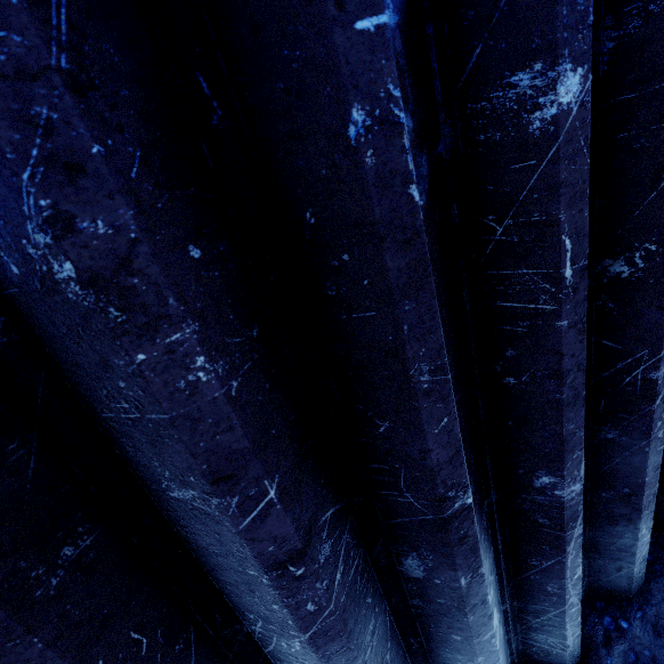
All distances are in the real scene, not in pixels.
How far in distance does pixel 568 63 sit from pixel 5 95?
101 centimetres

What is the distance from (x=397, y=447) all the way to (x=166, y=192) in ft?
2.70

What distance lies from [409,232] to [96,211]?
544mm

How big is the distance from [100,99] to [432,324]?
0.72 meters

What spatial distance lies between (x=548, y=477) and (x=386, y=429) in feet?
2.55

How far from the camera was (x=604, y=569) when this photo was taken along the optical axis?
197cm

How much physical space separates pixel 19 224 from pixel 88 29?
0.95ft

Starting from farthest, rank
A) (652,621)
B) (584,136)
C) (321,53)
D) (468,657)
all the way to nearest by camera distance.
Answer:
(652,621) > (468,657) > (584,136) > (321,53)

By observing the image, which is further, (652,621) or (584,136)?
(652,621)

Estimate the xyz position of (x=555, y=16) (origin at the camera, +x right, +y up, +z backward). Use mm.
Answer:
(452, 640, -724)

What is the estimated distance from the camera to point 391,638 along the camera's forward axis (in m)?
1.40

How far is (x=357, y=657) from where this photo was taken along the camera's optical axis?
115 centimetres

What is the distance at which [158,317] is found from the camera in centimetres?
61

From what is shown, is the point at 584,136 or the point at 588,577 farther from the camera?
the point at 588,577

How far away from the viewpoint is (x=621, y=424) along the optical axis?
150 cm

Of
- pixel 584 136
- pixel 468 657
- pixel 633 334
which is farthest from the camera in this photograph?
pixel 468 657

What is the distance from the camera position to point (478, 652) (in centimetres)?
147

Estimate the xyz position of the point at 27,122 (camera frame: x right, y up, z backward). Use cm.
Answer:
(-39, 27, -48)

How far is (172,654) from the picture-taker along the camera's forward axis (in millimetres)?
962

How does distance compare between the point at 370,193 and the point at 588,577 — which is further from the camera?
the point at 588,577

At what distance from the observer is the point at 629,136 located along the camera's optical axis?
1.03 metres

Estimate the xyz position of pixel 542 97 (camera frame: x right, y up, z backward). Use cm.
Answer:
(47, 52, -79)

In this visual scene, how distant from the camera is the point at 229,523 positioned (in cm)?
81
